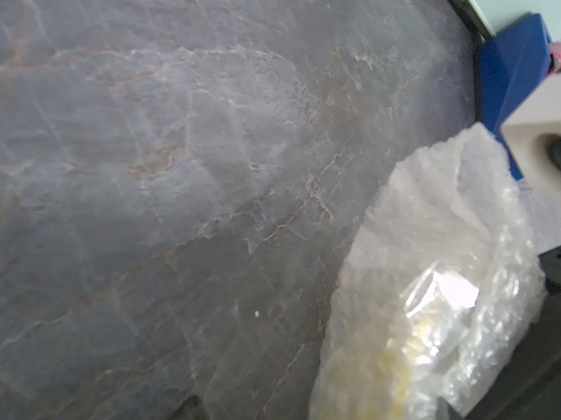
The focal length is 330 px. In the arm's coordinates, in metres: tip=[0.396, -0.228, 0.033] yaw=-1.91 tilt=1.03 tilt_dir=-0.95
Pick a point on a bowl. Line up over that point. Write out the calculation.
Bowl: pixel (404, 369)
Spot straight below the gripper: (313, 404)
Offset right in the image ≈ 0.003 m
Offset up in the image ≈ 0.010 m
Image right, in the arm's axes = (cos(yaw), sin(yaw)) = (cos(-1.91), sin(-1.91)) = (-0.333, -0.943)
Image up, in the arm's axes = (-sin(yaw), cos(yaw)) = (0.943, -0.333)
Move = offset right · image right + offset up · image up = 0.003 · (-0.333, -0.943) + 0.010 · (0.943, -0.333) = (0.008, -0.006) m
Target = tip + move = (0.396, -0.228) + (0.008, -0.006) = (0.404, -0.234) m
Length of the move = √(0.008² + (-0.006)²) = 0.010 m
Lined up before moving (within 0.02 m)? 0.010 < 0.02, so yes
